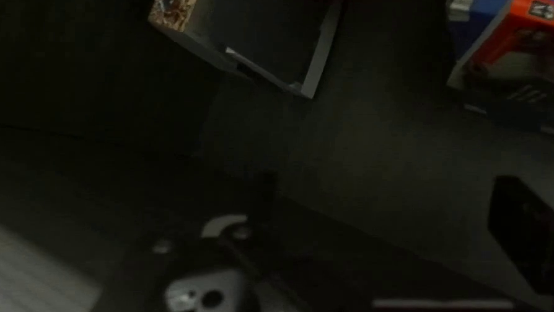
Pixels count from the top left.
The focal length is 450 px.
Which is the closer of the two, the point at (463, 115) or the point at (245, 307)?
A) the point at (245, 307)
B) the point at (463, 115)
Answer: A
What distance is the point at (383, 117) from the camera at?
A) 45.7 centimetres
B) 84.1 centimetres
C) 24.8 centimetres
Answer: A
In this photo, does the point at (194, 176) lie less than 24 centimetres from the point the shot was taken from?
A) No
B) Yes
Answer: A
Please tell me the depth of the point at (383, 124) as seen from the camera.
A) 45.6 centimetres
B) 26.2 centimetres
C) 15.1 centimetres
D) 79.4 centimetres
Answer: A
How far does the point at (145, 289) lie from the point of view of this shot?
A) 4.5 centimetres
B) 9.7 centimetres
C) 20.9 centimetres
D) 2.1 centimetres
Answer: B
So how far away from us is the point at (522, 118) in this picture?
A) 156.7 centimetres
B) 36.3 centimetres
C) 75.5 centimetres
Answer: B
